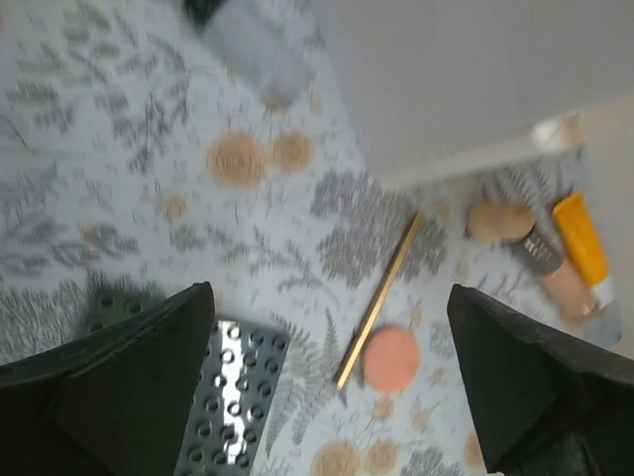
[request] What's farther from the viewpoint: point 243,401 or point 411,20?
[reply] Point 243,401.
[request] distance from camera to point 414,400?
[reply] About 348 mm.
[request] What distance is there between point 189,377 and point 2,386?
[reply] About 66 mm.
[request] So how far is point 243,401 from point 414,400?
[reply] About 146 mm.
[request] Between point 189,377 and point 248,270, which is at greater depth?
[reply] Point 248,270.
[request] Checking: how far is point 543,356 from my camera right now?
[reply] About 81 mm.
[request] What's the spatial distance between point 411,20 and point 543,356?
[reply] About 218 mm.
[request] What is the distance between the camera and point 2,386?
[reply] About 63 mm.
